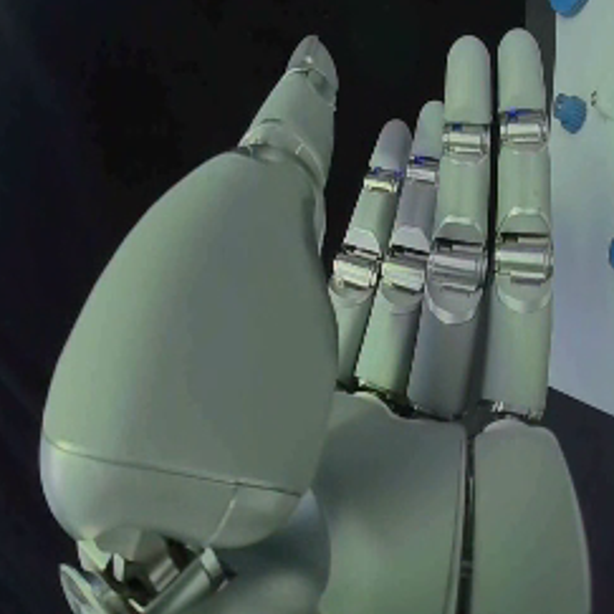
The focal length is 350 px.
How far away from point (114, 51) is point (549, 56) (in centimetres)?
79.8

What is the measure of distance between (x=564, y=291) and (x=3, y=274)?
990 millimetres

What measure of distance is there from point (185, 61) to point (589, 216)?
69.0 cm

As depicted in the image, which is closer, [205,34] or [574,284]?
[574,284]

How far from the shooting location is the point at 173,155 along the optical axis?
1.953ft

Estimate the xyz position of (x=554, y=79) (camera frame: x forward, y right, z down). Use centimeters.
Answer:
(22.9, 22.6, -14.4)

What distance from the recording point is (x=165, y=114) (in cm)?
59.1

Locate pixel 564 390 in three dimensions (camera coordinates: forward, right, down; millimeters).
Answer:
(179, 155, 51)

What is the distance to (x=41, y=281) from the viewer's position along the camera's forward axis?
2.034ft

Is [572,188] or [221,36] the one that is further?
[221,36]

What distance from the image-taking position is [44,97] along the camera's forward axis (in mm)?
602

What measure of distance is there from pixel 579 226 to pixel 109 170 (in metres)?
0.742

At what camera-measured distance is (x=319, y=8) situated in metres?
0.562

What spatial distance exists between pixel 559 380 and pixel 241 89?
612 mm

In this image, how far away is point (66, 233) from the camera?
2.009ft

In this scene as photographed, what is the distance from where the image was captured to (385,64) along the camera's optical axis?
0.565 meters

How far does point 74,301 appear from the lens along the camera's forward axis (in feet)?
2.027

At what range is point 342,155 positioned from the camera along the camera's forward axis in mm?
580

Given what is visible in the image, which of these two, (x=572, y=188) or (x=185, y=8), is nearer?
(x=572, y=188)

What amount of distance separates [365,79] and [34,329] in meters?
0.826

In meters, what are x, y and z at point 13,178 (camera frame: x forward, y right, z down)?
(0.615, -0.713, -0.202)
